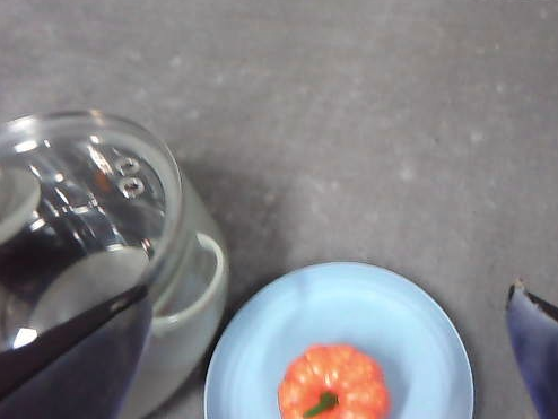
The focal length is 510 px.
**how much to nudge the hand left or right for the plate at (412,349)**
Right by 0.066 m

**What up/down adjustment of the end effector, in its own frame, centers it on the plate?**
Down by 0.187 m

**Given the gripper's current pointing direction, how far ahead of the fingertips is the plate?**
About 0.222 m

**Report the distance the pumpkin lies ahead of the fingertips along the gripper's heading.**
About 0.161 m

**You're looking through the wrist camera. How would you move to aim straight at the pumpkin?**
Right by 0.002 m, then down by 0.172 m

